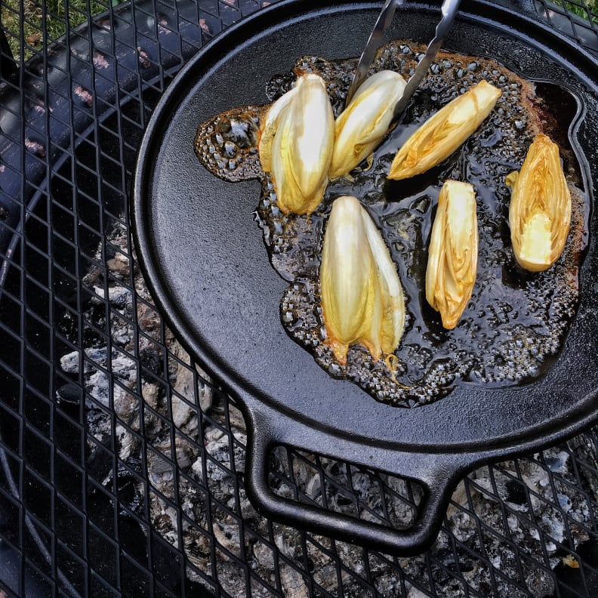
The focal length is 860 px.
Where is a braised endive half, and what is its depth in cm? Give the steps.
Location: (359, 285)
Edge pixels: (346, 195), (374, 359)
Size in the image = √((374 − 346)² + (359 − 195)²) = 166 px
True size ≈ 12.1 cm
Distance from the camera = focal length × true size ÷ size in the image = 860 × 12.1 ÷ 166 = 62.7 cm
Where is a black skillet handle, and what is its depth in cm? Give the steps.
Location: (355, 453)
Edge pixels: (248, 451), (445, 510)
Size in the image = √((445 − 248)² + (510 − 451)²) = 206 px
True size ≈ 13.9 cm
Distance from the camera = focal length × true size ÷ size in the image = 860 × 13.9 ÷ 206 = 58.0 cm
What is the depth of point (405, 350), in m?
0.627
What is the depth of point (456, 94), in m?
0.688
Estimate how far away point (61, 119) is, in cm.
74.1
